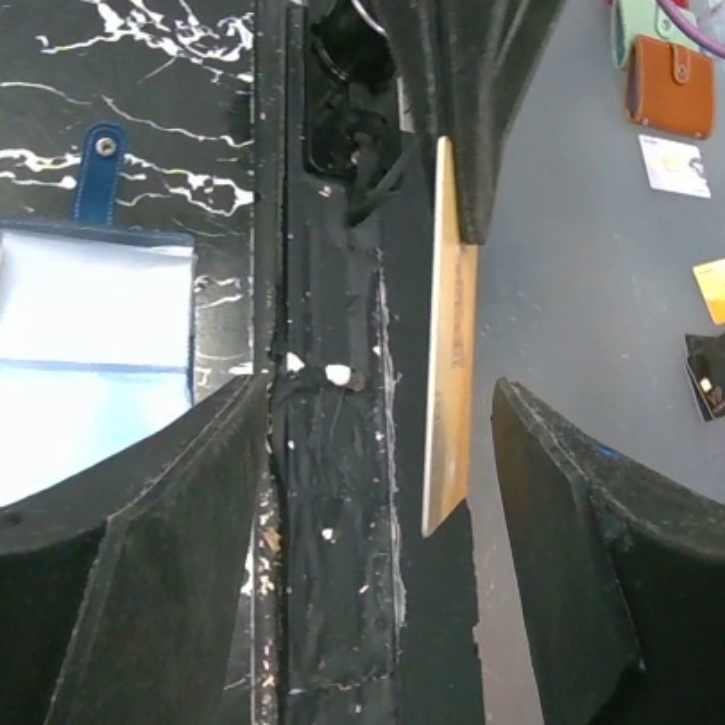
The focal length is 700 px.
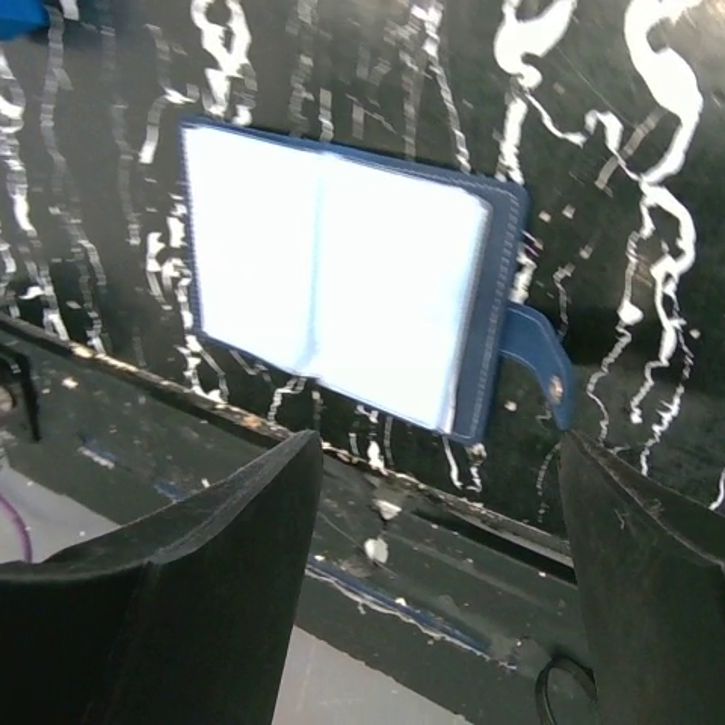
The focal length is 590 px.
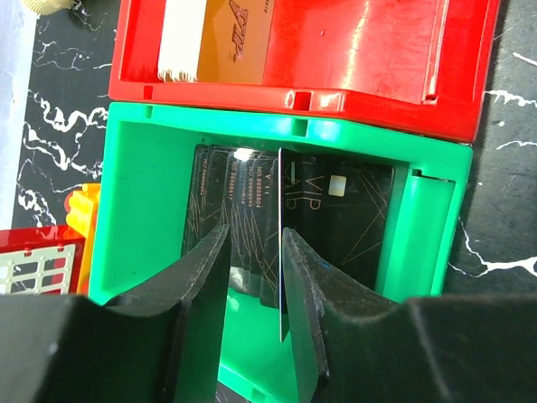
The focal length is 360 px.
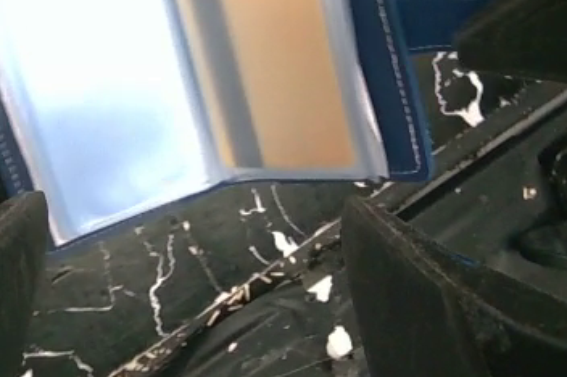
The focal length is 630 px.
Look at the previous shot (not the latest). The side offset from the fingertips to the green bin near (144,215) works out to seven centimetres to the left.
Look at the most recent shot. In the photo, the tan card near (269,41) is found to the right of the gripper.
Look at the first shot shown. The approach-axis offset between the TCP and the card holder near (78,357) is twelve centimetres.
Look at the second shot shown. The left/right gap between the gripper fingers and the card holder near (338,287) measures four centimetres to the left.
